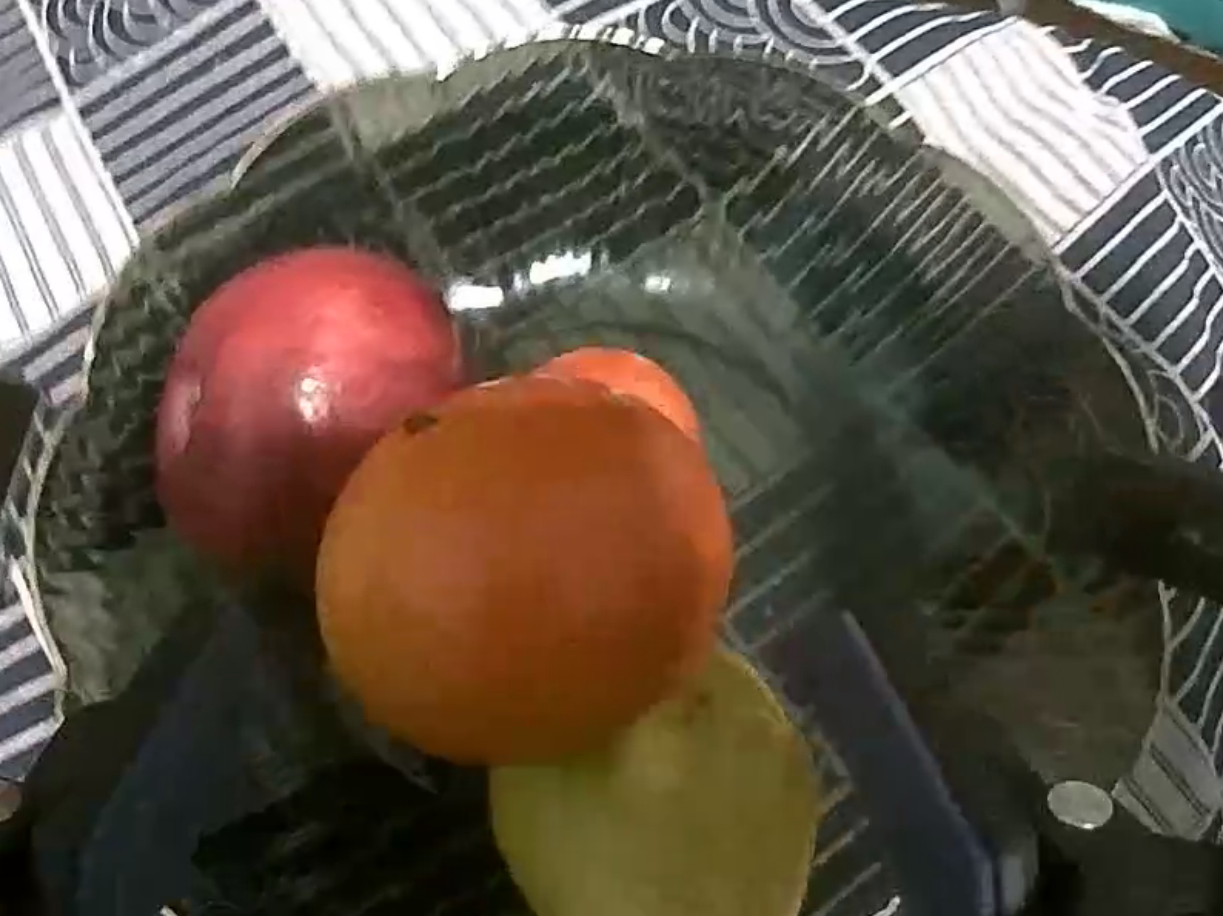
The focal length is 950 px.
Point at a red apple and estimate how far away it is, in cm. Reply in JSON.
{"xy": [308, 354], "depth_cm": 17.4}
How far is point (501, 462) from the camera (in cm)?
12.8
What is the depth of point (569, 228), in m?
0.266
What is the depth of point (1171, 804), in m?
0.175
